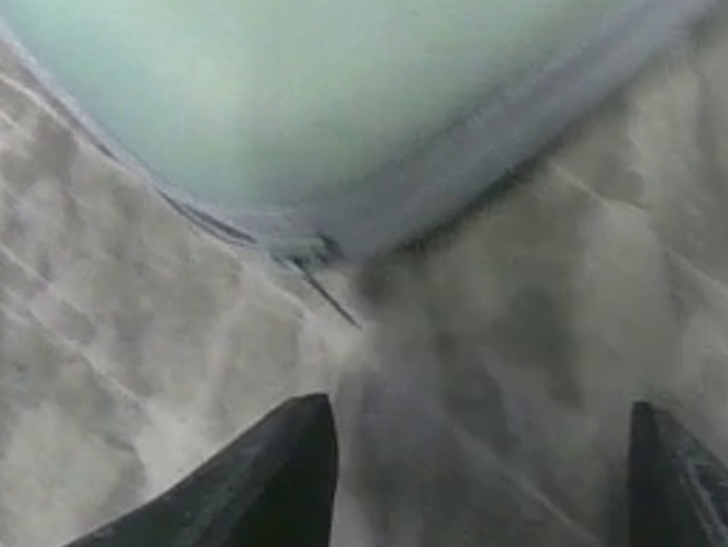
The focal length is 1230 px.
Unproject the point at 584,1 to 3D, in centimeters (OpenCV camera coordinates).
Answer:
(2.2, -2.7, 12.0)

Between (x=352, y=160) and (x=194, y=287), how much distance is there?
5.8 cm

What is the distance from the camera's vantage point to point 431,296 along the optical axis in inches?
6.40

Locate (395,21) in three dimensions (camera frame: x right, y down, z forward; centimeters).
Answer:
(0.3, -2.4, 11.7)

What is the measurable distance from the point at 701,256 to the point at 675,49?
0.028 meters

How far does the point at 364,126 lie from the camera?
0.389ft

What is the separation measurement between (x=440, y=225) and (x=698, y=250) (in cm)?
3.4

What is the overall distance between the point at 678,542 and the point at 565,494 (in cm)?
5.5

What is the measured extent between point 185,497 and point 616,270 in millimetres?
70

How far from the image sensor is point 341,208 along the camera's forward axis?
13.6 centimetres

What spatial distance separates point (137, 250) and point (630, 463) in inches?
2.96

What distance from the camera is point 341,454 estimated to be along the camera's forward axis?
16.2 cm

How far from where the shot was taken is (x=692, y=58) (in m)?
0.158

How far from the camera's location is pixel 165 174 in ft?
0.412

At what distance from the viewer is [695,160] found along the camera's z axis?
6.13 inches

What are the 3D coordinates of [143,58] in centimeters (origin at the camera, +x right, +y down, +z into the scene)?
(-2.1, -2.1, 12.1)

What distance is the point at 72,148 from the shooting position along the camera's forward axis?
182 mm

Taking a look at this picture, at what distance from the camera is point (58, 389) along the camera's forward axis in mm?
175
